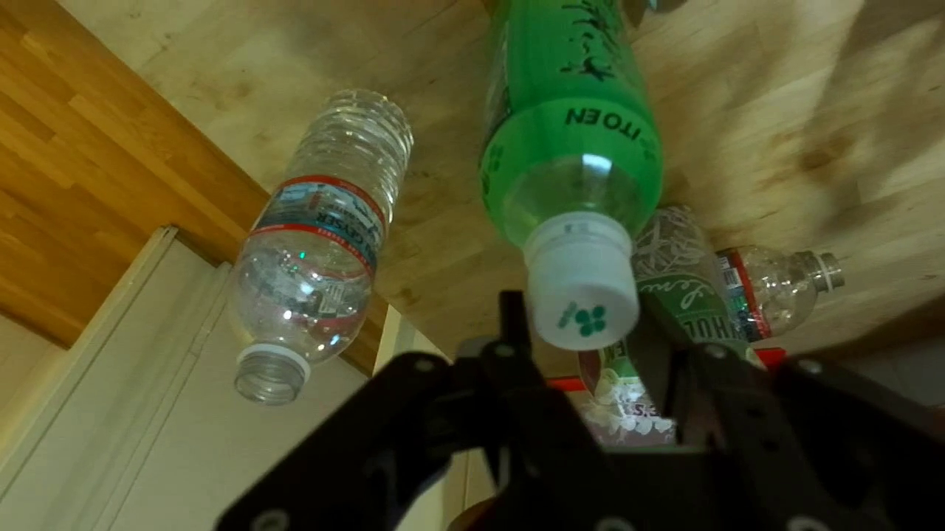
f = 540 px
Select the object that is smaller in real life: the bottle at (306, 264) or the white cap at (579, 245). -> the white cap
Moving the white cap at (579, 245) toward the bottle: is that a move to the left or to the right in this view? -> left
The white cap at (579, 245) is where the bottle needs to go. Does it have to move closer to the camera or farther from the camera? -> closer
